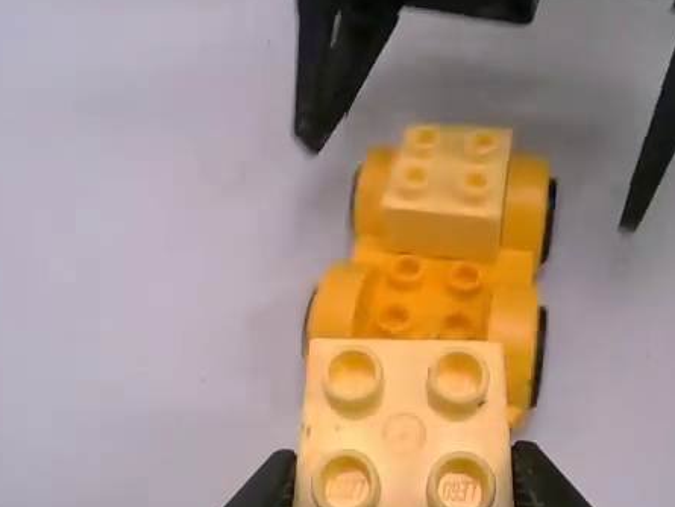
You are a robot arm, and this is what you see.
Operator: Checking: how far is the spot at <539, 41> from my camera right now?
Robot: roughly 0.263 m
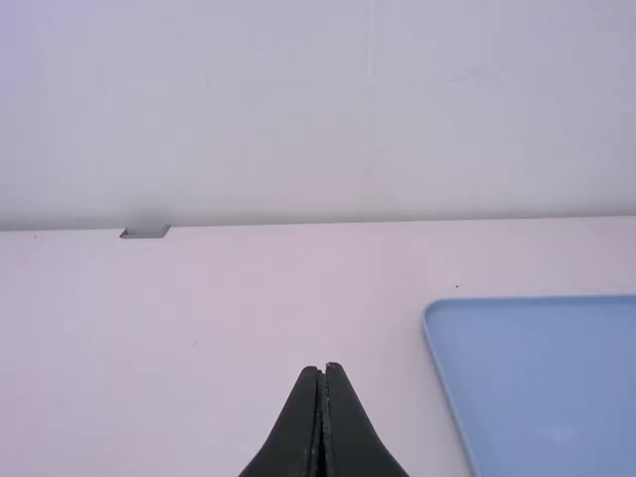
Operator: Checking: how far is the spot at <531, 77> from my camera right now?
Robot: roughly 0.504 m
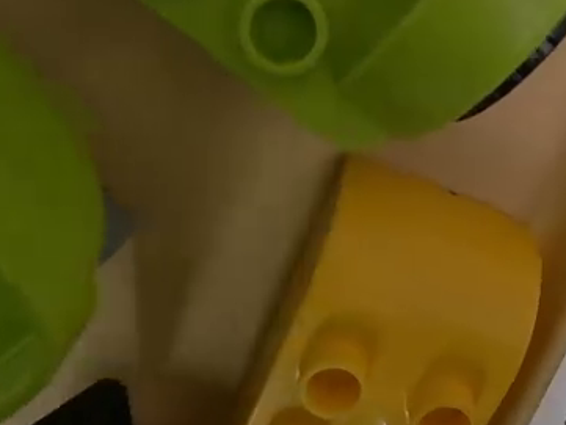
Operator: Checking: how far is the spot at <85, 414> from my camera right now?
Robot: roughly 0.084 m
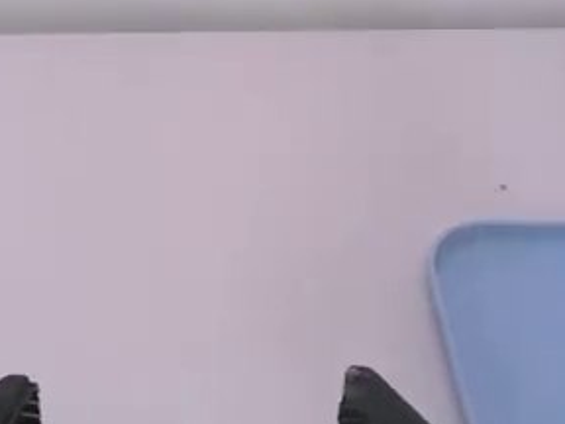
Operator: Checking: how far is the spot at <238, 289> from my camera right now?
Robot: roughly 0.394 m
